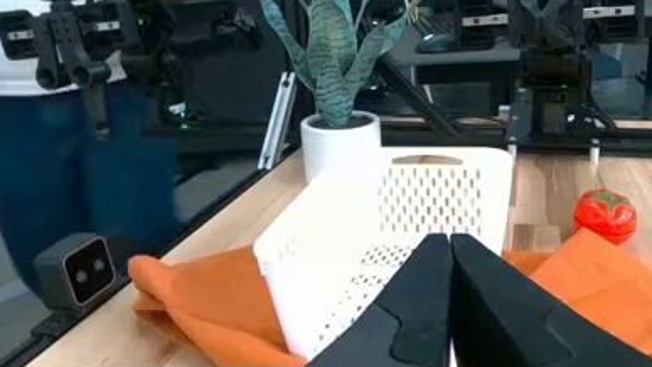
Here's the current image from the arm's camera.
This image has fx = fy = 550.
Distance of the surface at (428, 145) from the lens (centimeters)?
74.0 centimeters
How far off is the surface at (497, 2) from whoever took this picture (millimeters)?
540 millimeters
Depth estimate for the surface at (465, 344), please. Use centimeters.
8.5 centimeters
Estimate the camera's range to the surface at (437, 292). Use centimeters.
7.7 centimeters
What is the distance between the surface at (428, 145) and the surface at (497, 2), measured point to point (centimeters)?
24.4 centimeters
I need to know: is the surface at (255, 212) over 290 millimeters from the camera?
Yes
